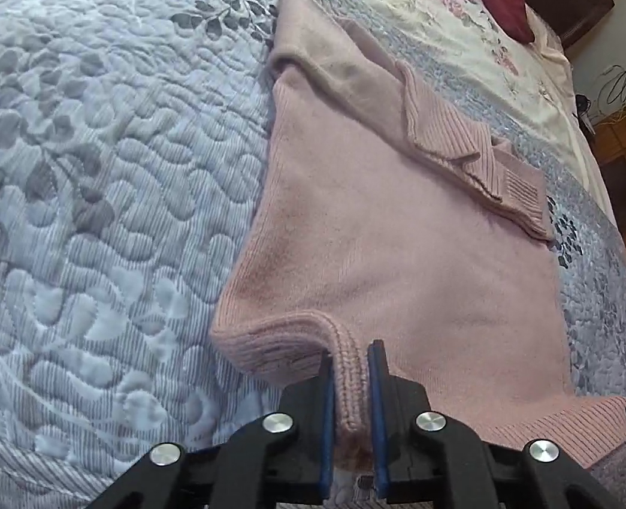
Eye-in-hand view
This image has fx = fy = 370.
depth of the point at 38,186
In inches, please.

about 6.0 inches

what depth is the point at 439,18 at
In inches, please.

about 27.7 inches

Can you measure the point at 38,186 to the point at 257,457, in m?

about 0.177 meters

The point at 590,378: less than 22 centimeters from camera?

no

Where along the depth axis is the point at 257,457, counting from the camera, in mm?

about 66 millimeters

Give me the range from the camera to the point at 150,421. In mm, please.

about 155 millimeters

